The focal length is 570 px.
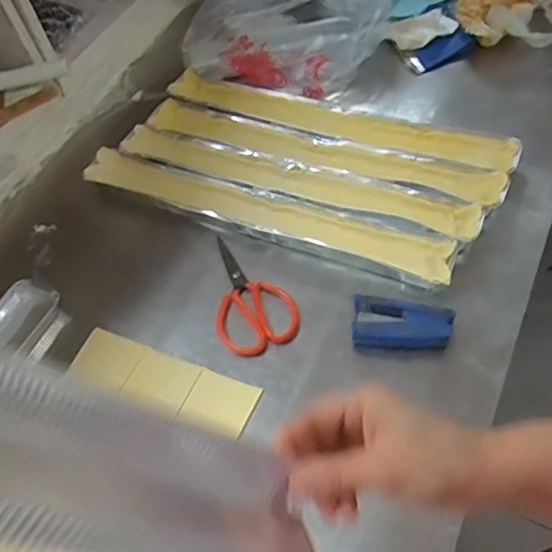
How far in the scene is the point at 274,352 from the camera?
0.698 m

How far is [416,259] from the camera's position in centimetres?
74.7

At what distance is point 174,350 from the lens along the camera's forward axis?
71.0 cm

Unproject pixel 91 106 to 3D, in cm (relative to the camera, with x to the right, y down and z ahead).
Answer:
(-33.1, -30.6, 103.0)

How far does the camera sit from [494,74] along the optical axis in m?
0.954

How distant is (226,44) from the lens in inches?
36.36

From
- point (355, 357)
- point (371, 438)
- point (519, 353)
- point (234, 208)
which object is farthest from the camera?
point (519, 353)

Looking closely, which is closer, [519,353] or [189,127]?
[189,127]

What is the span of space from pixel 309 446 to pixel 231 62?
31.23 inches

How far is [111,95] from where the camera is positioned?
1049 millimetres

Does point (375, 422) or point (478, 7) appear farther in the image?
point (478, 7)

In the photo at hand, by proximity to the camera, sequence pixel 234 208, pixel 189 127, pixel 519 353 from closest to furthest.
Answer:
1. pixel 234 208
2. pixel 189 127
3. pixel 519 353

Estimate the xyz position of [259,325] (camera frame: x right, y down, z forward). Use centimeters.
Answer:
(-2.1, 6.2, 71.7)

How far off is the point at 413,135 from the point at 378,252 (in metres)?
0.231

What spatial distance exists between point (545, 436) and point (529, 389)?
45.78 inches

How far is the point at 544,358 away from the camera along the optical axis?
1.436 meters

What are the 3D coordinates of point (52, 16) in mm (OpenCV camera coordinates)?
(-390, -454, 1001)

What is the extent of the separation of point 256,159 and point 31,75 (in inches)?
15.85

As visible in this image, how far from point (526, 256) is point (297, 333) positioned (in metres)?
0.302

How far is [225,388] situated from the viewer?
67.3 cm

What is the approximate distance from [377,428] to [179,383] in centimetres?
39.4

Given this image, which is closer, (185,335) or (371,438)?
(371,438)

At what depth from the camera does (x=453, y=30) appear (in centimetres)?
101.2
